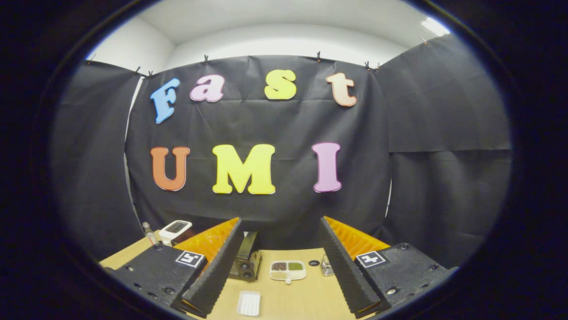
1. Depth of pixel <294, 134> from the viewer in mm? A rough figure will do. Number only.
851
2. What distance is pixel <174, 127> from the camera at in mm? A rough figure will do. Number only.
802
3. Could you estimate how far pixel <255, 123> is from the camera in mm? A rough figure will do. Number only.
841
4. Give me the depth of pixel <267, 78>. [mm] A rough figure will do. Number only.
845
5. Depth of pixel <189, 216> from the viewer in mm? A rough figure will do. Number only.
774
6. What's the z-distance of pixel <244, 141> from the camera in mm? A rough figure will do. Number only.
838
